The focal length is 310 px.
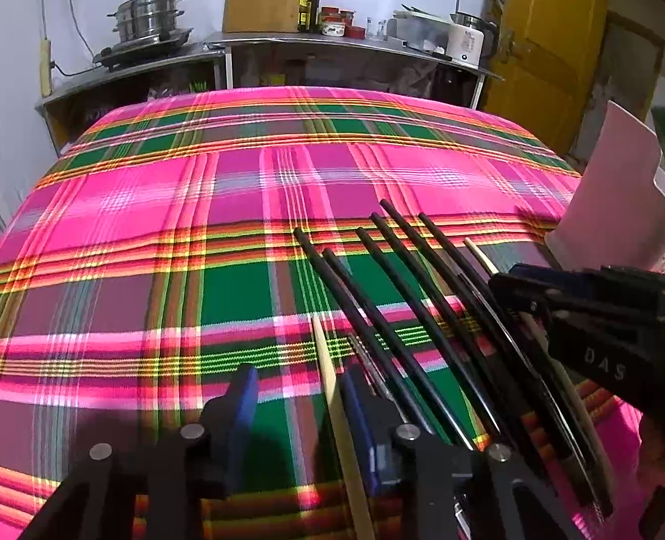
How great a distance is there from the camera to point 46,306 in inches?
4.80

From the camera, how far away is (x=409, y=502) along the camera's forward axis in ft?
0.178

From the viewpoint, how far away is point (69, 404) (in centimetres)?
9.3

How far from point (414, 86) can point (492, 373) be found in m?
1.572

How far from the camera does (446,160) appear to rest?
11.11 inches

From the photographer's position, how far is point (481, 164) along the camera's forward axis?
295 mm

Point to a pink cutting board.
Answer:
[609,202]

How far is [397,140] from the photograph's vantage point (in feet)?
0.975

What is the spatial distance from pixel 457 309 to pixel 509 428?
0.231 feet

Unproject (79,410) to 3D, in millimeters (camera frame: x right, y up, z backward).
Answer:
(-112, -61, -93)

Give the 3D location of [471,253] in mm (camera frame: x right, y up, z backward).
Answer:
(94, 12, -194)

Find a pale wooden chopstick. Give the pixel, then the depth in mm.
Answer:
(331, 384), 124 mm

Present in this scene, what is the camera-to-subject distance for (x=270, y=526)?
8.2 centimetres

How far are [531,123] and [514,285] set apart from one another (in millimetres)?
1762

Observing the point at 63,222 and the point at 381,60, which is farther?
the point at 381,60

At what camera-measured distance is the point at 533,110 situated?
4.136ft

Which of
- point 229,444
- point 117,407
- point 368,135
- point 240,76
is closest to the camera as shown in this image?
point 229,444

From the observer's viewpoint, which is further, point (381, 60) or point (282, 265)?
point (381, 60)

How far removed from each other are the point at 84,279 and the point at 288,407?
0.457ft
